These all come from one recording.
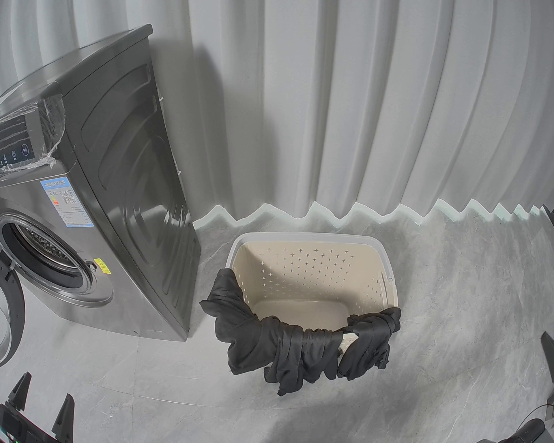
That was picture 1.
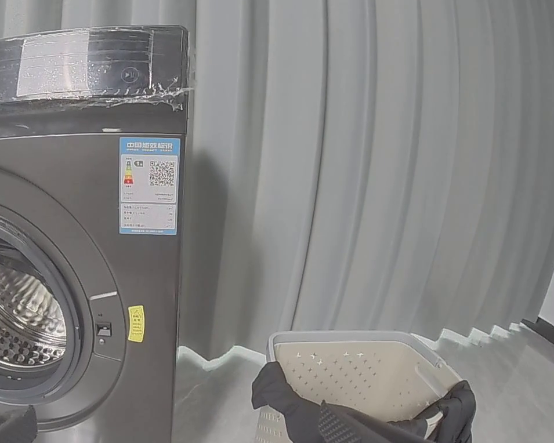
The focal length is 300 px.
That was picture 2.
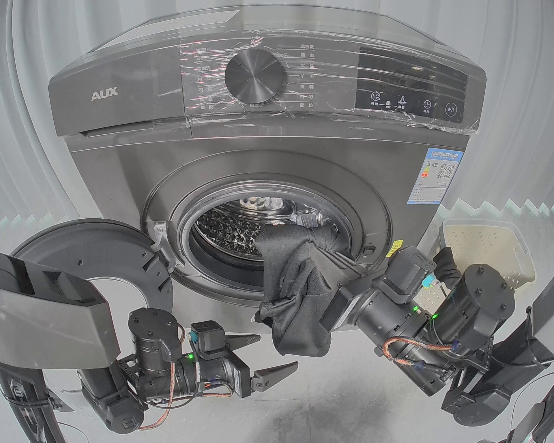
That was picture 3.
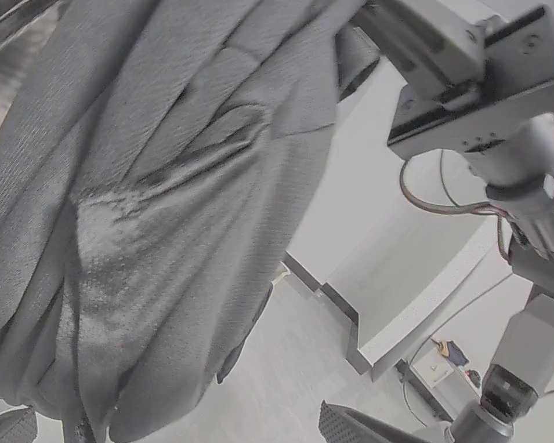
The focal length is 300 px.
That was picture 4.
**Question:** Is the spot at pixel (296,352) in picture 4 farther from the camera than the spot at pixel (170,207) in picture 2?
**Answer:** yes

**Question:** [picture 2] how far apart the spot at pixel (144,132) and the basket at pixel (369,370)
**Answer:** roughly 74cm

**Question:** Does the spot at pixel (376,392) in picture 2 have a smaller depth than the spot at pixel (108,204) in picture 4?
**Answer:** no

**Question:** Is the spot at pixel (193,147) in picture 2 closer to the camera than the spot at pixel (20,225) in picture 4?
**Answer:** no

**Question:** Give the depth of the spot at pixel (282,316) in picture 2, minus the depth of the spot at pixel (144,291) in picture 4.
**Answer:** 96cm

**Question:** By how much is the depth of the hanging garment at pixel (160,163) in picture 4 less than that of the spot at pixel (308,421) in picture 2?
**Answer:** 29cm

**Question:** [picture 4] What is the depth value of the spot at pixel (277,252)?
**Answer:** roughly 14cm

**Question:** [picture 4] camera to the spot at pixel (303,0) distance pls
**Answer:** roughly 10cm

